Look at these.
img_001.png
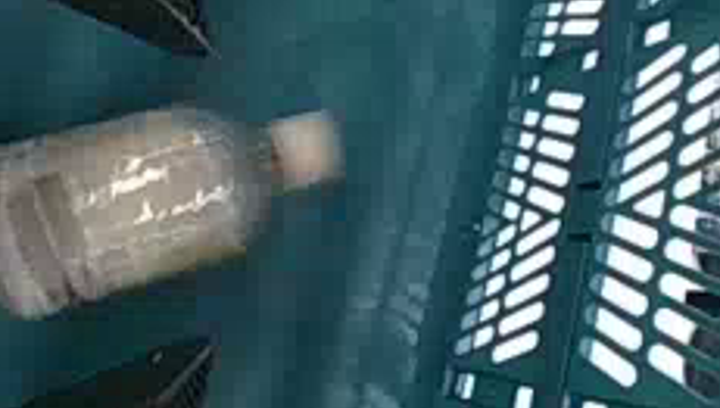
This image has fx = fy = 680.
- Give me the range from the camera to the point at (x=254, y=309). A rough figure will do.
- ~35 cm
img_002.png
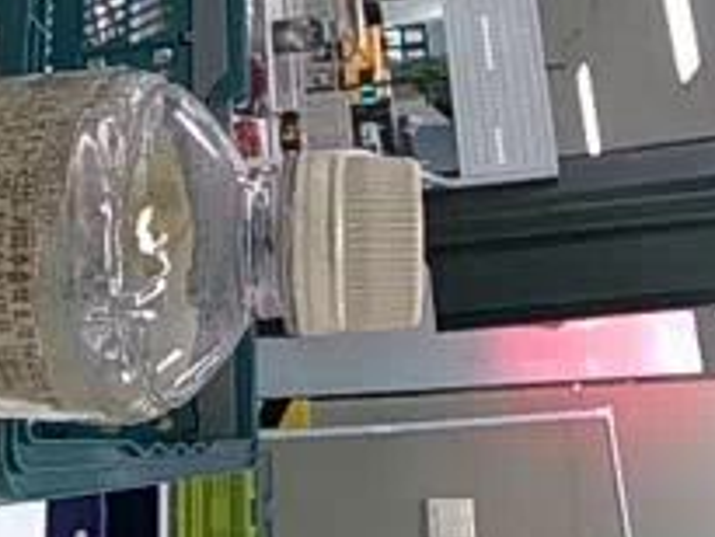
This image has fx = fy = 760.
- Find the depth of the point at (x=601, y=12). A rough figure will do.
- ~586 cm
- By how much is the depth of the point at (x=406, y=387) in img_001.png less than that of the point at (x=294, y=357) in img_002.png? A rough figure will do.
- 191 cm
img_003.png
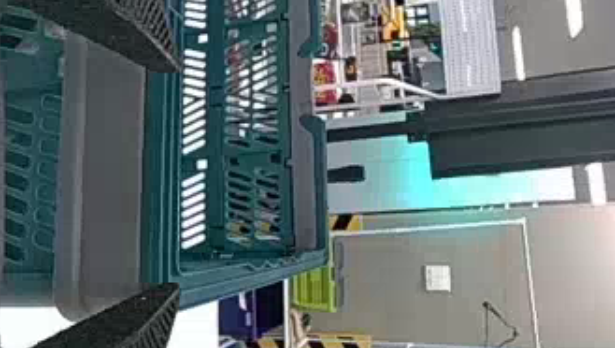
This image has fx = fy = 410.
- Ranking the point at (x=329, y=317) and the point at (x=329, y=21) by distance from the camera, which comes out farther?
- the point at (x=329, y=317)
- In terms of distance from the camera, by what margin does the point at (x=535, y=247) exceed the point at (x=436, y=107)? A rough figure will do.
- ~45 cm
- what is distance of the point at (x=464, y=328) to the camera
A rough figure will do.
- ~196 cm
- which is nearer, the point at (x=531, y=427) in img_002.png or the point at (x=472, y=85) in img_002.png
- the point at (x=472, y=85) in img_002.png
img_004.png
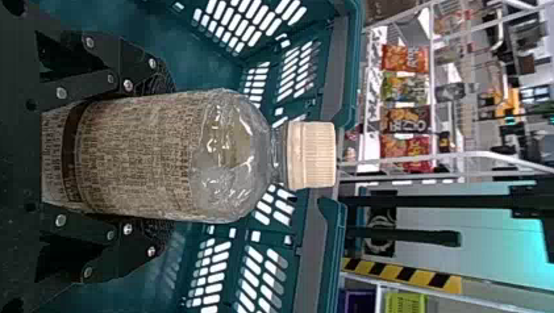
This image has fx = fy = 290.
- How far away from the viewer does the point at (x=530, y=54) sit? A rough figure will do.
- ~604 cm
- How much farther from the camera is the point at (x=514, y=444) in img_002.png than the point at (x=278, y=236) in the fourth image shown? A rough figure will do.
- 181 cm
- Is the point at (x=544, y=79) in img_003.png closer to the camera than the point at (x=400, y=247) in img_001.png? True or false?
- false
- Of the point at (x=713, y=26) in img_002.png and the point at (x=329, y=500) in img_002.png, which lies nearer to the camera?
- the point at (x=329, y=500) in img_002.png
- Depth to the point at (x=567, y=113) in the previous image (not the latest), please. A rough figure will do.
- ~126 cm
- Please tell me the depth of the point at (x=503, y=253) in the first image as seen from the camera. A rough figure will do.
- ~35 cm
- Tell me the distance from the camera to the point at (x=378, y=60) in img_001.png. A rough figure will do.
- ~39 cm
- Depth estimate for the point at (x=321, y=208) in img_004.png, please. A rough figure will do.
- ~30 cm
